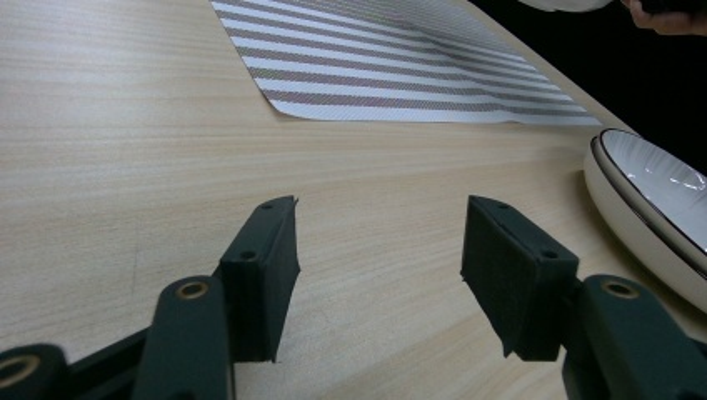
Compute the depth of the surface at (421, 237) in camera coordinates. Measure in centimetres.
roughly 17.6 centimetres
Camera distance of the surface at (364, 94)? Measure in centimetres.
roughly 24.9 centimetres
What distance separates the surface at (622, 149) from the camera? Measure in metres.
roughly 0.303 metres
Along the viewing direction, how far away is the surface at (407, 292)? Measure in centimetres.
roughly 15.1 centimetres
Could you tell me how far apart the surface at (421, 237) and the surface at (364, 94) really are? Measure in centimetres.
roughly 11.9 centimetres
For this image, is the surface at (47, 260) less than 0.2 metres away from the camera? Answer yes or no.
yes
